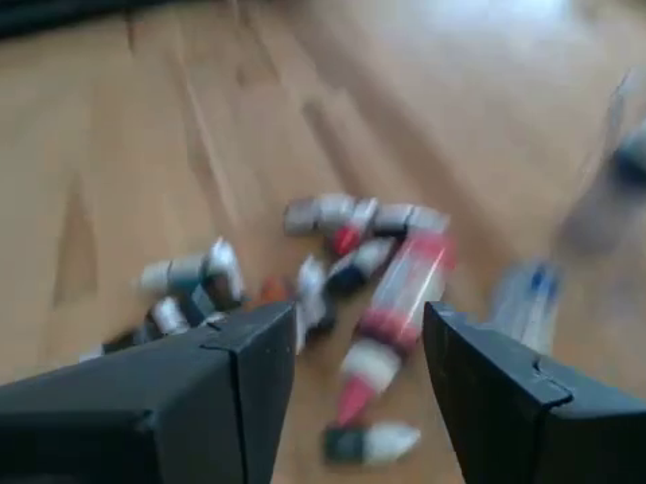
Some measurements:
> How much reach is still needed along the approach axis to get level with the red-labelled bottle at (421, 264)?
137 mm.
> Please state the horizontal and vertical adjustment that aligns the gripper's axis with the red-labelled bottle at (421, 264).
Right by 46 mm / down by 44 mm.
